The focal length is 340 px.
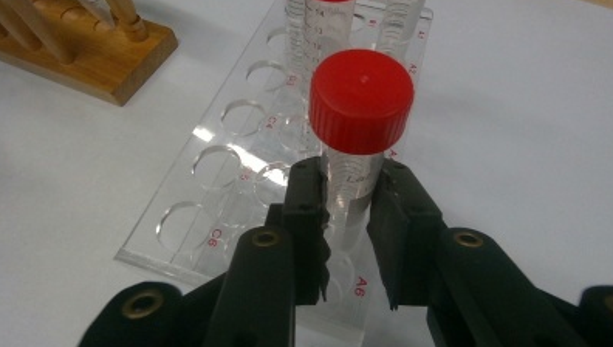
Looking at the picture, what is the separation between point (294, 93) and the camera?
0.142 m

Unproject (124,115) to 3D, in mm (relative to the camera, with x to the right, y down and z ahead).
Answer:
(-120, -38, 223)

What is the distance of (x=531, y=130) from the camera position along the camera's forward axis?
0.217 m

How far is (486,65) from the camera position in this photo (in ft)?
0.808

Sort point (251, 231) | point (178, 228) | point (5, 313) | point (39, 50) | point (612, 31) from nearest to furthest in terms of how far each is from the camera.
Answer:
point (251, 231) → point (178, 228) → point (5, 313) → point (39, 50) → point (612, 31)

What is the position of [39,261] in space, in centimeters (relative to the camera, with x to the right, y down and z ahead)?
(-13.7, 4.5, 17.6)

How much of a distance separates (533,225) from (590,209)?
3.7cm

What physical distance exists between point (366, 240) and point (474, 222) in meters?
0.126

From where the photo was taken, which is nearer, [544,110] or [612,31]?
[544,110]

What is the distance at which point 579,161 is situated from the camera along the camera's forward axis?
0.674 feet

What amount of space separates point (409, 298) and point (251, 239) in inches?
1.55

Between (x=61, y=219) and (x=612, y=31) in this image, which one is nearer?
(x=61, y=219)

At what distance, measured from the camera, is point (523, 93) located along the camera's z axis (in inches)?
9.16

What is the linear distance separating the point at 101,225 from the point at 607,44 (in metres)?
0.380

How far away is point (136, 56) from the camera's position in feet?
0.749

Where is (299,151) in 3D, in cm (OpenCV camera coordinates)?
(-0.2, -0.8, 12.2)

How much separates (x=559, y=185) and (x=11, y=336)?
0.978 ft

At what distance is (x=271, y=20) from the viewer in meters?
0.163

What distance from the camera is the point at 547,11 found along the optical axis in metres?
0.277

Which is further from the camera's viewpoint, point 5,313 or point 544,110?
point 544,110

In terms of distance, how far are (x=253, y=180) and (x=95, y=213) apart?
0.121 meters

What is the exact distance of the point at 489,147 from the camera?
0.211 m

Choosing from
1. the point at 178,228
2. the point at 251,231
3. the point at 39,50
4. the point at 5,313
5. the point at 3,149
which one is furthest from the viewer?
the point at 39,50
